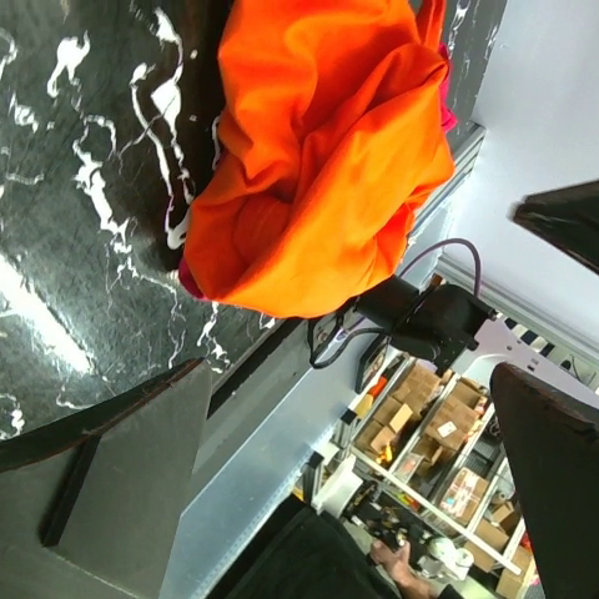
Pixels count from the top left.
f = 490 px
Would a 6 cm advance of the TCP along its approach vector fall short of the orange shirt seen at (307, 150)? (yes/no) Yes.
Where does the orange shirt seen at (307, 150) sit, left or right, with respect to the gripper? Left.
